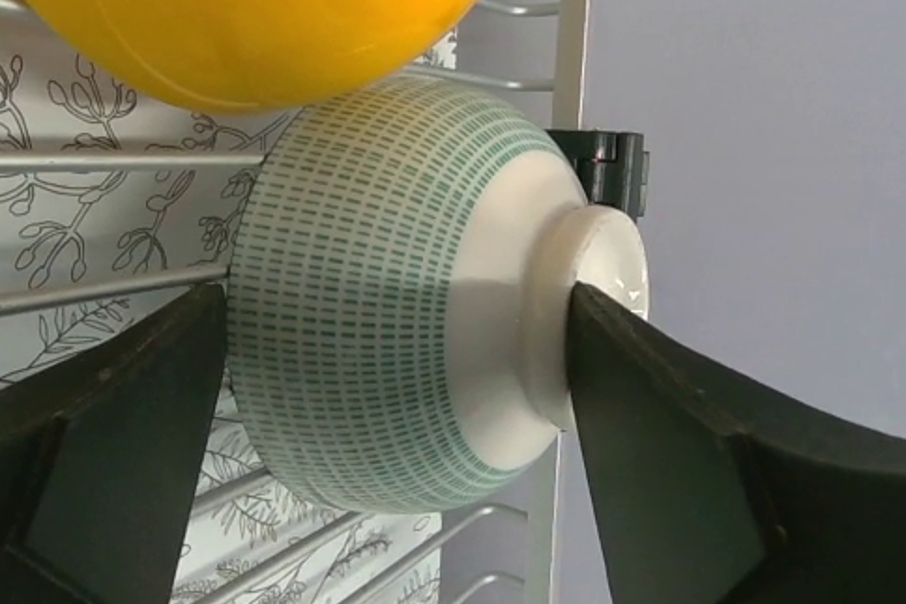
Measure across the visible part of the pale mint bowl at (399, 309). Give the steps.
True span ≈ 9.5 cm
Edges: (291, 489), (530, 122)
Span in pixels = sqrt((530 - 291)^2 + (489 - 122)^2) = 438 px
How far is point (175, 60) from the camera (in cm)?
11.1
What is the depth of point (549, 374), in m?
0.142
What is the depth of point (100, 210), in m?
0.172
